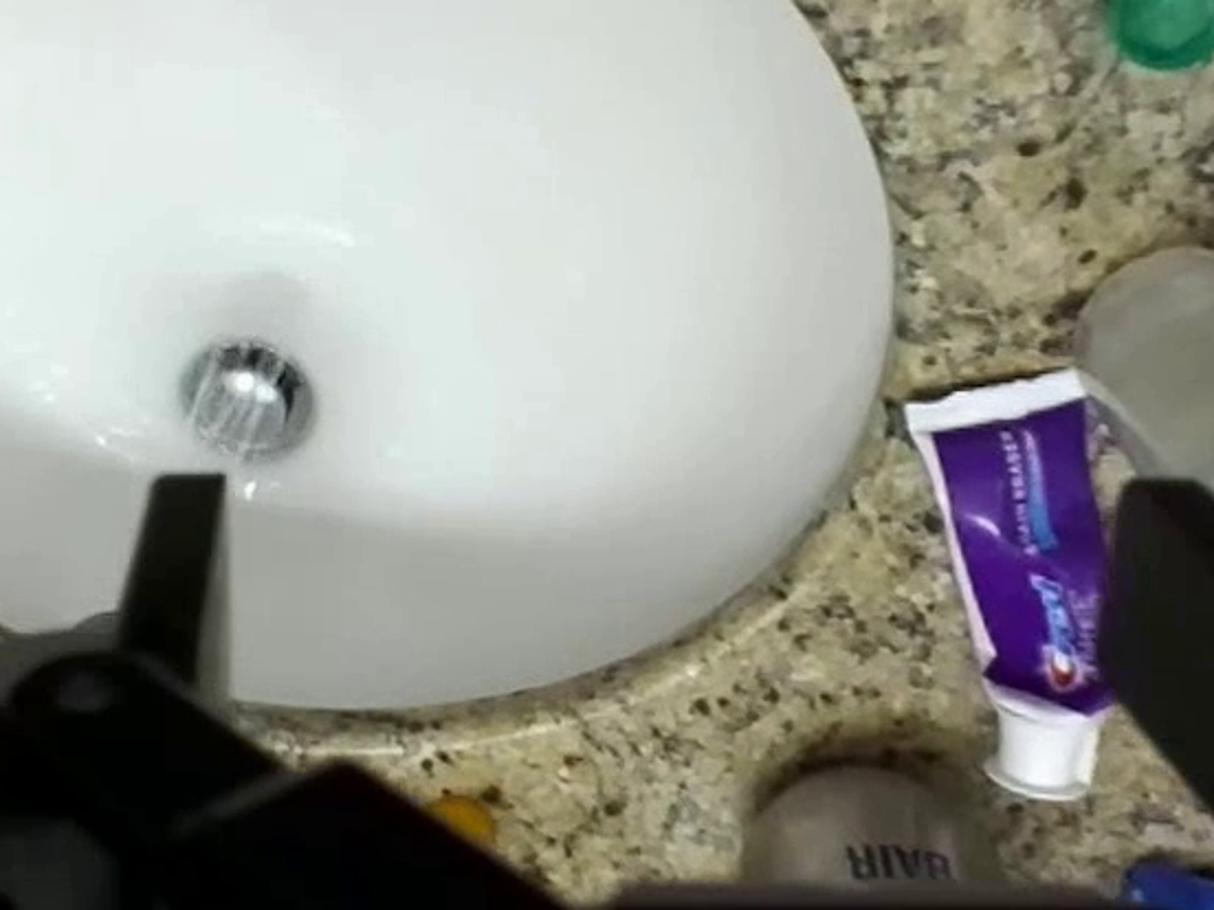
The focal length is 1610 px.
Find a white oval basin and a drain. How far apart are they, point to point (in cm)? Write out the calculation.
White oval basin: at (185, 34), depth ≈ 48.8 cm
Drain: at (245, 385), depth ≈ 53.7 cm
Gap in the image plane ≈ 10.9 cm
Depth gap = 53.7 - 48.8 = 4.9 cm
Distance = √(gap in the image plane² + depth gap²) = √(10.9² + 4.9²) = 12.0 cm
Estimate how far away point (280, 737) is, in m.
0.580
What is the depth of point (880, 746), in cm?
55.1
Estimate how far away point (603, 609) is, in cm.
56.0
